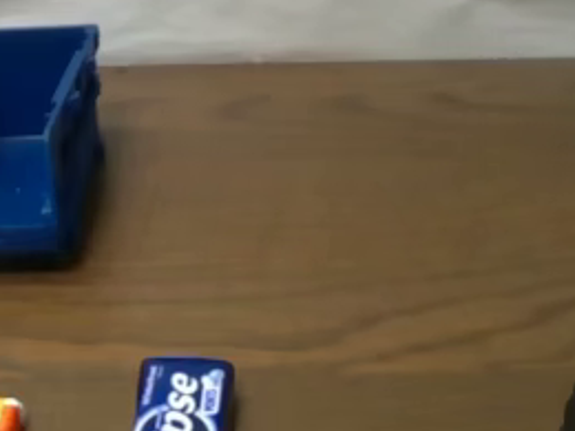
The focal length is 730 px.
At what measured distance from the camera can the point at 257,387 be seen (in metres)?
0.323

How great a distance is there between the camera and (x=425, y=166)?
0.478 metres

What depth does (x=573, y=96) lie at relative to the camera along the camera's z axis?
1.848 ft

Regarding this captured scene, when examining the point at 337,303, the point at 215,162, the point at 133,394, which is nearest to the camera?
the point at 133,394

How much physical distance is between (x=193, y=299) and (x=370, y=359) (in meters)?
0.093

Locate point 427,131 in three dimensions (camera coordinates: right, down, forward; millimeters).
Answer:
(98, -60, 517)

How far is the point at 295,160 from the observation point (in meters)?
0.480

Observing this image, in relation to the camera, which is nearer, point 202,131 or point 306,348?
point 306,348

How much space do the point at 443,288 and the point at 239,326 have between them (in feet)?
0.351

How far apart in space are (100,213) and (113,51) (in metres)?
0.215

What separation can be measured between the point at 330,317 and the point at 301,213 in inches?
3.48

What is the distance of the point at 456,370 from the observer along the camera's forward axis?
0.336m

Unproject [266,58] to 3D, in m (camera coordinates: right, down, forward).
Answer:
(-0.018, -0.132, 0.601)

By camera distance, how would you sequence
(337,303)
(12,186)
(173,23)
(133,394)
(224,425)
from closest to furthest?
(224,425) → (133,394) → (337,303) → (12,186) → (173,23)

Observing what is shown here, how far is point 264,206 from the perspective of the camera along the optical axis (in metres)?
0.436

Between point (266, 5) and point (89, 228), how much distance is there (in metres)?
0.257

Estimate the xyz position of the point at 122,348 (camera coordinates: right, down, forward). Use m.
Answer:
(-0.077, 0.062, 0.340)

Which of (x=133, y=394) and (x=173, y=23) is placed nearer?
(x=133, y=394)

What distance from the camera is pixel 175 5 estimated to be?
0.567 meters

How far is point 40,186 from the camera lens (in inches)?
17.38

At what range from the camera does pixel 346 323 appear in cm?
35.7

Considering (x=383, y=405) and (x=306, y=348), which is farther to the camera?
(x=306, y=348)

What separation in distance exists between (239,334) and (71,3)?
1.130 feet
